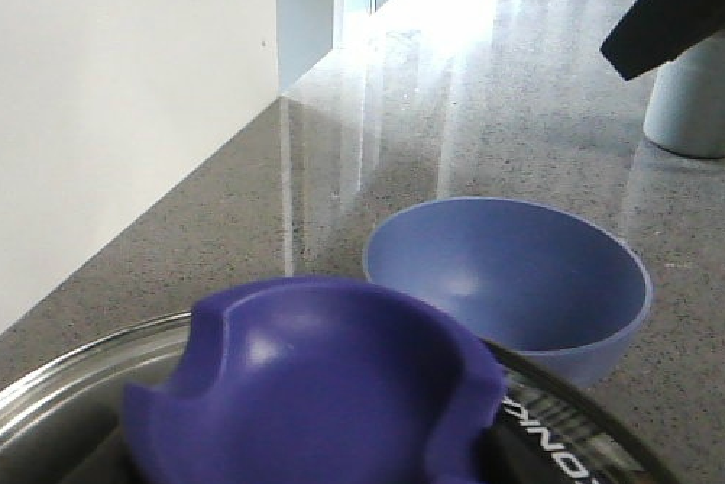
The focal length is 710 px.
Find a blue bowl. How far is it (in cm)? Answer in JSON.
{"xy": [321, 412], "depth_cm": 12.4}
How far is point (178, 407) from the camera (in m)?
0.12
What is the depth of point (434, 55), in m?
0.86
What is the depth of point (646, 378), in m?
0.40
